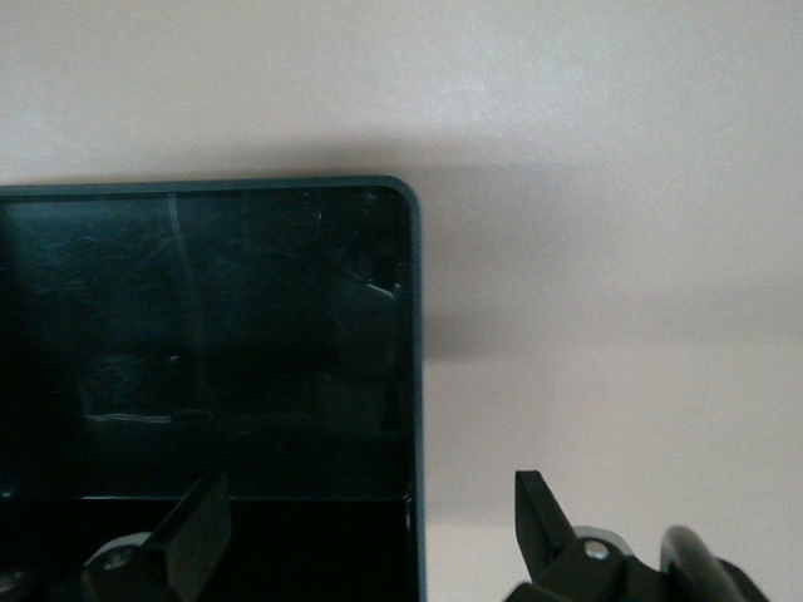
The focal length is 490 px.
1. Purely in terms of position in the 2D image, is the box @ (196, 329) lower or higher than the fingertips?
higher
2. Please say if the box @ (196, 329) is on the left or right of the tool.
left
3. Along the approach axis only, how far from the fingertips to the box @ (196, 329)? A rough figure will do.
roughly 6 inches
